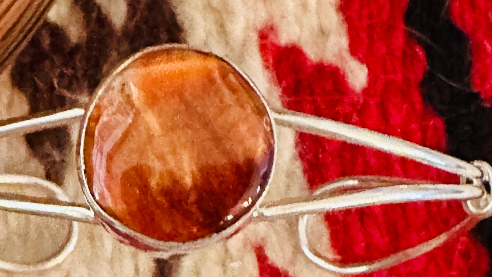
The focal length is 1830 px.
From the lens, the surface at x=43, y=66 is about 207 mm away.
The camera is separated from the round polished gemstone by 179 mm.
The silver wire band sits 184 mm from the camera.
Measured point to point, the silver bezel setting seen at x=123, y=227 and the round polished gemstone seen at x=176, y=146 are 9 mm apart.
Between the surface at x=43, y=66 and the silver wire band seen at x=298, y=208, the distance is 39 mm.
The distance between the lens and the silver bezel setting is 178 mm.
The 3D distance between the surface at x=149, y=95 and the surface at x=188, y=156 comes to 7 mm.
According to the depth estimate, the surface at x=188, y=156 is 179 mm from the camera.
